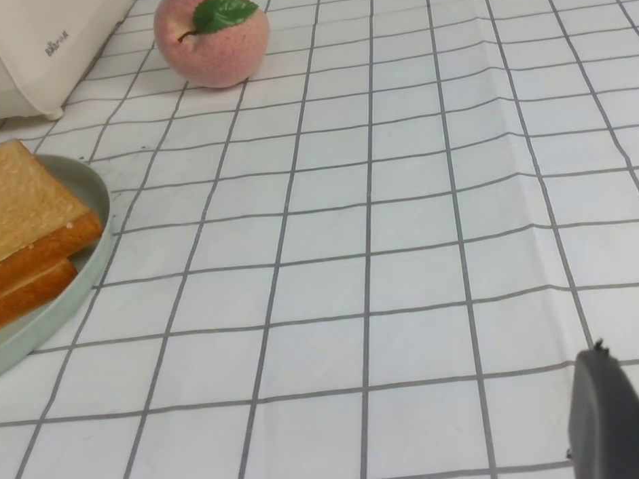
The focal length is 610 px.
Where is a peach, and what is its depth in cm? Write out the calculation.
Location: (211, 42)
Edge pixels: (155, 39), (268, 39)
Span in pixels = 268 − 155 = 113 px
Real span ≈ 7.6 cm
Distance from the camera = focal length × real span / span in pixels = 610 × 7.6 / 113 = 41.0 cm
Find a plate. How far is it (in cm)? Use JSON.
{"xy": [93, 187], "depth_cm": 37.1}
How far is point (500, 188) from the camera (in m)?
0.335
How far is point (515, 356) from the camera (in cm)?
25.9
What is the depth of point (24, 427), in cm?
27.3
